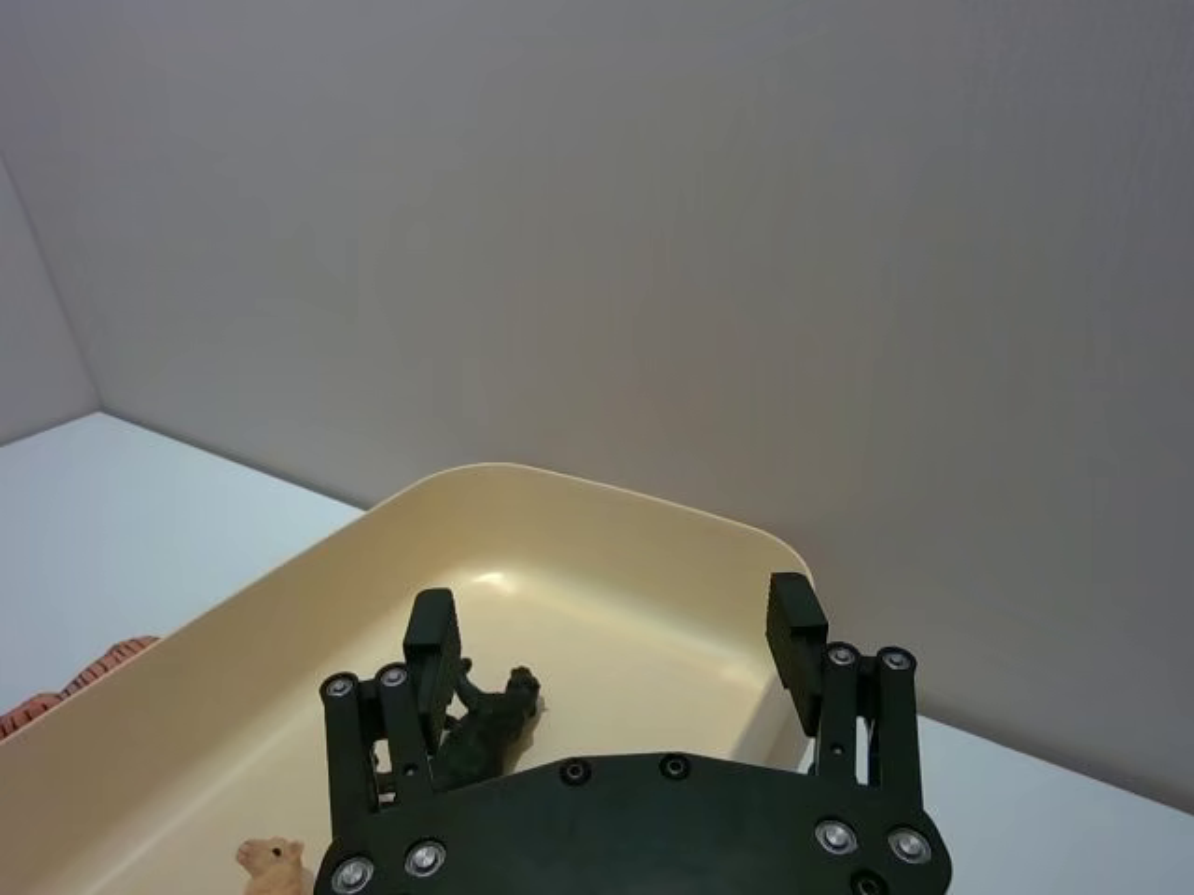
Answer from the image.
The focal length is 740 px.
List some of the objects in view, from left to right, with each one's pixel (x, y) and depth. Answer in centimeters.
1. orange striped toy: [38, 705], 34.0 cm
2. black animal figurine: [474, 748], 34.3 cm
3. beige plastic bin: [640, 619], 42.6 cm

